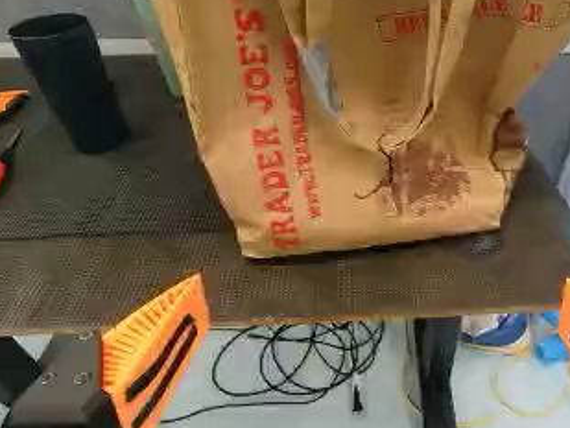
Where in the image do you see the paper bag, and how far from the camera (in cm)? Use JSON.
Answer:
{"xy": [347, 106], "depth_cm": 39.8}

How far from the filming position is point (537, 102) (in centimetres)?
88.0

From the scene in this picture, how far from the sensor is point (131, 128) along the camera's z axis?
0.715 m

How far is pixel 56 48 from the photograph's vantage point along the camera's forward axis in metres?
0.576

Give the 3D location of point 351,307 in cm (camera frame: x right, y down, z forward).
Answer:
(6.4, 8.9, 42.0)

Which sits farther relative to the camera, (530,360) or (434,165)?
(530,360)

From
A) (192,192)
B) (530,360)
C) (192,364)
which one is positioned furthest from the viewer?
(192,364)

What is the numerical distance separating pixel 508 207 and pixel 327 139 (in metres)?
0.240

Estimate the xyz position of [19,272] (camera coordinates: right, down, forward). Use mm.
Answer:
(-265, 59, 525)

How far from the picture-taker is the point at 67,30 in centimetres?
62.8

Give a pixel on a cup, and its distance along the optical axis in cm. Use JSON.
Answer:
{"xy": [69, 87], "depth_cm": 61.3}

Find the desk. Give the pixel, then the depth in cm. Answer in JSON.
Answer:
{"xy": [19, 248], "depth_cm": 55.2}

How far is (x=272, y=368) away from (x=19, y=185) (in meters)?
0.682

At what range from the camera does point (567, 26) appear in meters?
0.310

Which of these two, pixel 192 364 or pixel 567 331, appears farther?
pixel 192 364

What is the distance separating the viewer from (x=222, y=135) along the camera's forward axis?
0.404 metres

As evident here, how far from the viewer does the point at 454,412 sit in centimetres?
87.3

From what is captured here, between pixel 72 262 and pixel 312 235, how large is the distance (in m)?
0.258

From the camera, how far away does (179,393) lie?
3.615 feet

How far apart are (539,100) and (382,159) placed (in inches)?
26.66
